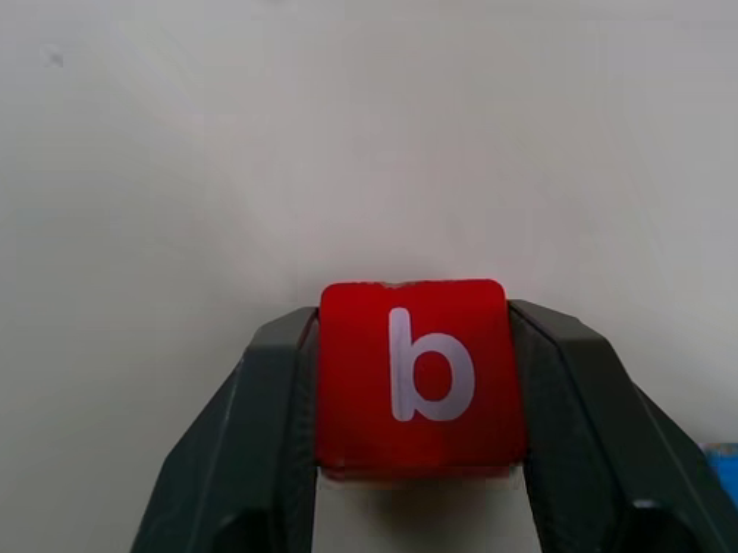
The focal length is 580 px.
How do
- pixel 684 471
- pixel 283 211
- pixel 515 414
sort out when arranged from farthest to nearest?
1. pixel 283 211
2. pixel 515 414
3. pixel 684 471

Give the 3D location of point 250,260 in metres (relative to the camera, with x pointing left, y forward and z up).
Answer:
(0.024, 0.118, 0.003)

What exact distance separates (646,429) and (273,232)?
0.081 meters

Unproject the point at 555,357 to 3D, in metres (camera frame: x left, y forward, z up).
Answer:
(-0.024, 0.074, -0.010)

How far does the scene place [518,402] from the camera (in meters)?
0.087

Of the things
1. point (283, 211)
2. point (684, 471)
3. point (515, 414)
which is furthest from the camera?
point (283, 211)

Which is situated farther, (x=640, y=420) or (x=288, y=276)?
(x=288, y=276)

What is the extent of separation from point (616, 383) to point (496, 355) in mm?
26

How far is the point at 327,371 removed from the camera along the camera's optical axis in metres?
0.091

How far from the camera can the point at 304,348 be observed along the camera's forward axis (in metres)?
0.080

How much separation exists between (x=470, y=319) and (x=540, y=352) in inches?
0.65

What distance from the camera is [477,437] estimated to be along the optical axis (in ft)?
0.279

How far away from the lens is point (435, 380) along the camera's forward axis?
89 millimetres

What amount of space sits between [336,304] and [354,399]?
0.054 feet

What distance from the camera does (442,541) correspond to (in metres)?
0.095

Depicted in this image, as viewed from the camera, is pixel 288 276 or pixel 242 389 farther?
pixel 288 276

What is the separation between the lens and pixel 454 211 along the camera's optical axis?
0.401 ft

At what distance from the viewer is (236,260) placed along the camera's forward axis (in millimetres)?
117

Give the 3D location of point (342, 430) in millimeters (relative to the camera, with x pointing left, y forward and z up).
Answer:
(4, 87, -23)

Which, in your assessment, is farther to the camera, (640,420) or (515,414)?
(515,414)

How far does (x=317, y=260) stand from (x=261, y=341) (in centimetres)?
4.0

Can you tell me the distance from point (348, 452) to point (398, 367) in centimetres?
1.5

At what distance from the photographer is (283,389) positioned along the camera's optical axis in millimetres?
68
